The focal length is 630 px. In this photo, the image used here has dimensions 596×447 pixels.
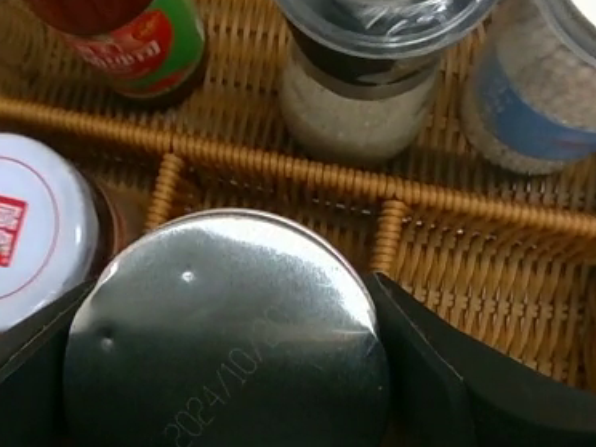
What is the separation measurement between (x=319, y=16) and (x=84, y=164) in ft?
0.53

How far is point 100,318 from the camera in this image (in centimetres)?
10.6

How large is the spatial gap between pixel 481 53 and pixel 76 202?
0.14 m

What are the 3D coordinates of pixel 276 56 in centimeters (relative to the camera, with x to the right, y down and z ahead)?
(-1.0, -7.7, 28.9)

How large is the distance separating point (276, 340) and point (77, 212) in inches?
4.00

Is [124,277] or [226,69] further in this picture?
[226,69]

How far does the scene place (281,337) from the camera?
4.20 inches

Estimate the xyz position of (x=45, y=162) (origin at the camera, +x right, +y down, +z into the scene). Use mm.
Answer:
(-77, -18, 186)

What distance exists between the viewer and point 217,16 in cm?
29.4

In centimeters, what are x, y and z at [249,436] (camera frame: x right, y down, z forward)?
(-0.8, 3.5, 10.5)

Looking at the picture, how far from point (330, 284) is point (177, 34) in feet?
0.52

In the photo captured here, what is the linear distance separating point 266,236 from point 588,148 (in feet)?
0.48

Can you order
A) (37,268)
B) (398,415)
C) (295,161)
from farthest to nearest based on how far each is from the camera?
1. (295,161)
2. (37,268)
3. (398,415)

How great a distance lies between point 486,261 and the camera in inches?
10.63

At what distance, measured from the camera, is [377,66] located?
0.525ft

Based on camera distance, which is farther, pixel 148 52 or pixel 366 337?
pixel 148 52

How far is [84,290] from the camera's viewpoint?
0.422 feet

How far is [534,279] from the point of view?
0.27 metres

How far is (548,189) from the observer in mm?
273

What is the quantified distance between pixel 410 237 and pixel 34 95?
0.19 meters

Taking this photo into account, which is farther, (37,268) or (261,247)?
(37,268)

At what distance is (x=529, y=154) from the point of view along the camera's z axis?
0.23 meters

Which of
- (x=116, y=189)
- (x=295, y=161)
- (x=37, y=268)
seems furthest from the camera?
(x=116, y=189)
